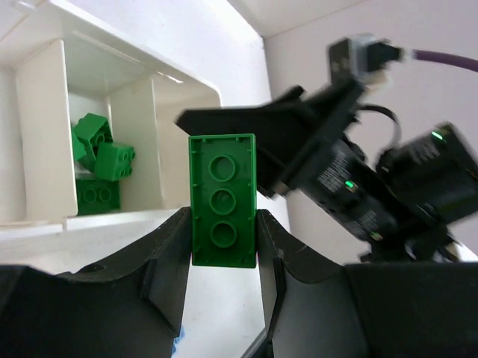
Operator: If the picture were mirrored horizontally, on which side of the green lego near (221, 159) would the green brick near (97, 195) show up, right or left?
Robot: right
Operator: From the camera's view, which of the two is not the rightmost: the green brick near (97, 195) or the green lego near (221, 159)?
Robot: the green brick
